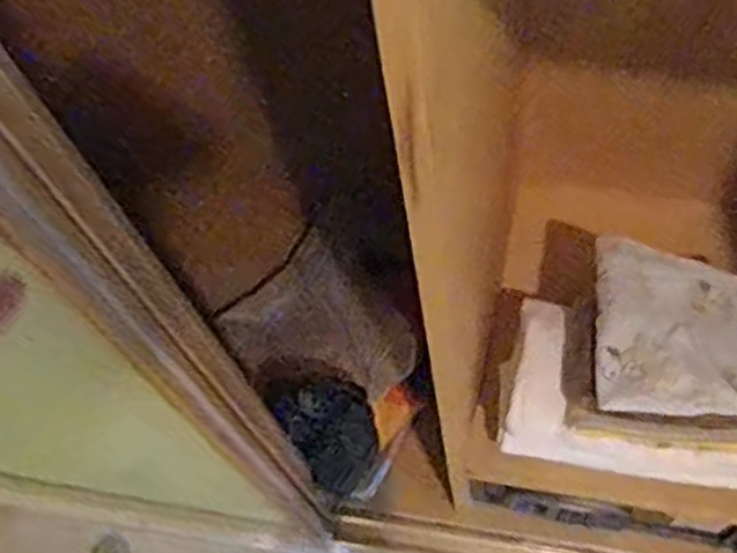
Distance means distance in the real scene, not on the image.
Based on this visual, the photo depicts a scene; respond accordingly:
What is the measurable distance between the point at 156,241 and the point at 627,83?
0.621 metres

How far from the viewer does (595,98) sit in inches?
42.62

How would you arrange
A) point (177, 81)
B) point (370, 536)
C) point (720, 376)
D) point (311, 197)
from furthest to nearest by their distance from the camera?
point (370, 536), point (311, 197), point (177, 81), point (720, 376)

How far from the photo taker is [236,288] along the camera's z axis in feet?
3.283

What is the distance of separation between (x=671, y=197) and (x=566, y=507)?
18.04 inches

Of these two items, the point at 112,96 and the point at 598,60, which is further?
the point at 598,60

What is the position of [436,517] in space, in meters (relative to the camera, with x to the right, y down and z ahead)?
(0.103, 0.355, 1.218)

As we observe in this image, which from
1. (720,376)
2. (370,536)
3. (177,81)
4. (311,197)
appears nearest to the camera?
(720,376)

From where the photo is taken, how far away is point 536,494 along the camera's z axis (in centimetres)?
113.2

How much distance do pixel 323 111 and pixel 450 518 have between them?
0.629 metres

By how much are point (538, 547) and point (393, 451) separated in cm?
25.6

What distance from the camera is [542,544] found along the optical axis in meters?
1.174

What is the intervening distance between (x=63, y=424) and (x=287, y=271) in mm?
528

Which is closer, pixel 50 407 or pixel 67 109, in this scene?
pixel 67 109

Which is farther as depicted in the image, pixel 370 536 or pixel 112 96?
pixel 370 536

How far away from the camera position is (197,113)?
88.8 centimetres

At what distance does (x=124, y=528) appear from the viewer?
1.354 metres

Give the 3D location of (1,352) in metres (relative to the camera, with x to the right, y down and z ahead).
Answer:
(-0.512, 0.106, 1.292)

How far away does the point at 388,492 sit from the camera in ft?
4.106

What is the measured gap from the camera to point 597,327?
831mm

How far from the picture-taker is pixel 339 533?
1235 mm

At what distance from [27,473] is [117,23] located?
2.658 ft

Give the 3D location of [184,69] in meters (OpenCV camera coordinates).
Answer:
(-0.178, -0.206, 0.856)
